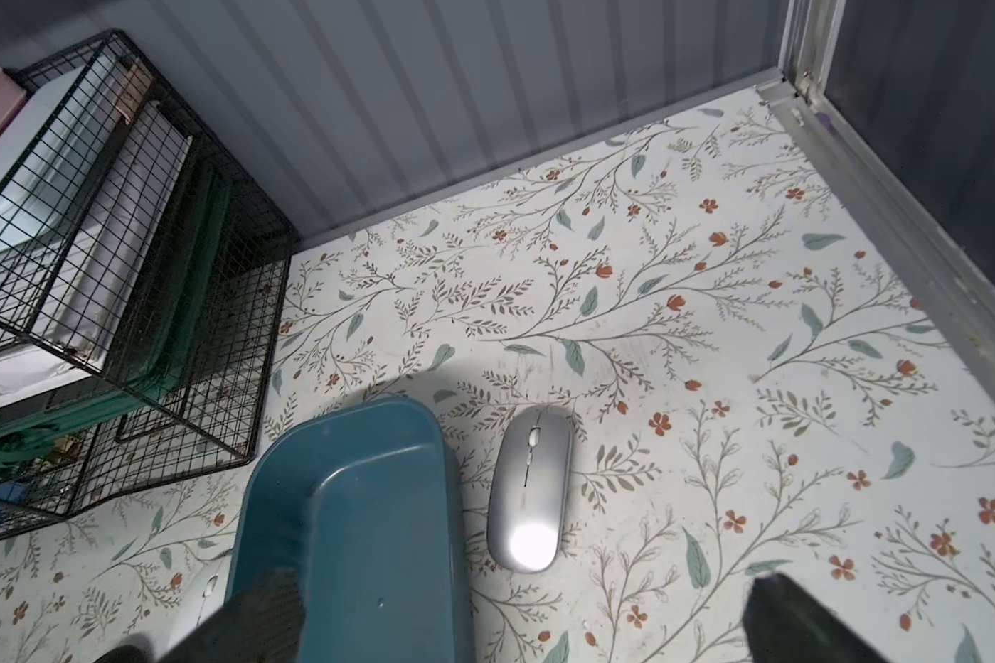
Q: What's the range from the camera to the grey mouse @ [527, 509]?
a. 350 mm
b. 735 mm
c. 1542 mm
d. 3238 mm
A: a. 350 mm
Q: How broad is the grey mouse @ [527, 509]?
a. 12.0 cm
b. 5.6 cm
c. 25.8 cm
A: b. 5.6 cm
